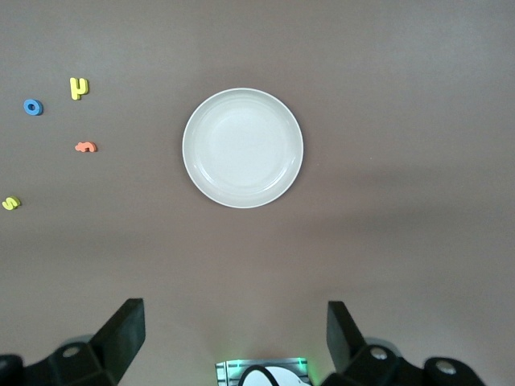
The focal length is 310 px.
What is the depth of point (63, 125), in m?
0.519
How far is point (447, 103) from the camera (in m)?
0.517
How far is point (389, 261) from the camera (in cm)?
59.8
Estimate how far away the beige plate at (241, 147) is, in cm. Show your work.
True span ~ 20.0 cm
Edge pixels: (182, 148), (303, 148)
Span in pixels = 303 - 182 = 121 px
Depth = focal length * true span / span in pixels = 310 * 20.0 / 121 = 51.2 cm
